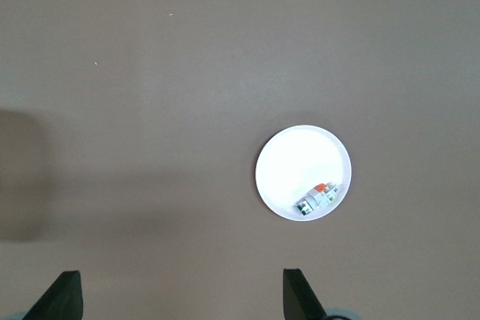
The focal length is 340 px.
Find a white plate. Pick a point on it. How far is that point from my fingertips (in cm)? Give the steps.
Where the fingertips would meet: at (182, 276), depth: about 16.4 cm
White plate: at (304, 156), depth: about 65.8 cm
Forward = object depth - fingertip depth = 65.8 - 16.4 = 49.4 cm
Right of the fingertips: about 20.1 cm
Down from the fingertips: about -5.0 cm
Total distance = sqrt(forward^2 + right^2 + down^2) = sqrt(49.4^2 + 20.1^2 + (-5.0)^2) = 53.6 cm
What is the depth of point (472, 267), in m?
0.691
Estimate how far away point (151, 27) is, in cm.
63.6
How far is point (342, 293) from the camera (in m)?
0.689
